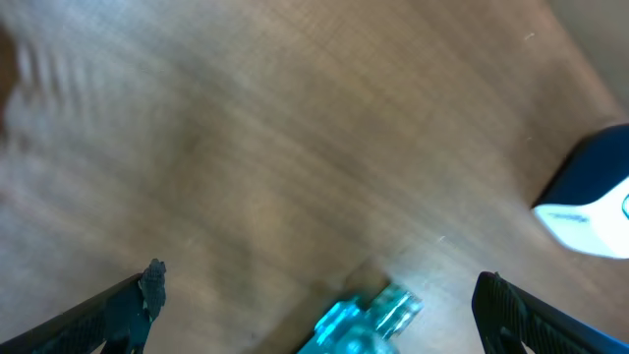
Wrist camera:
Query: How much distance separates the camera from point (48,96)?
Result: 19.1 centimeters
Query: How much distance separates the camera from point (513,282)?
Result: 33.2 centimeters
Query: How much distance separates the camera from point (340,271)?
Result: 26.7 centimeters
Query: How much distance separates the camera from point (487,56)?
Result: 28.3 centimeters
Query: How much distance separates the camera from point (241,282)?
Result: 24.2 centimeters
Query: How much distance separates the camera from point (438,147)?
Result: 28.0 centimeters
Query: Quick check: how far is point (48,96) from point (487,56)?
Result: 33.5 centimeters
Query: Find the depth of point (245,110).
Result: 22.6 centimeters
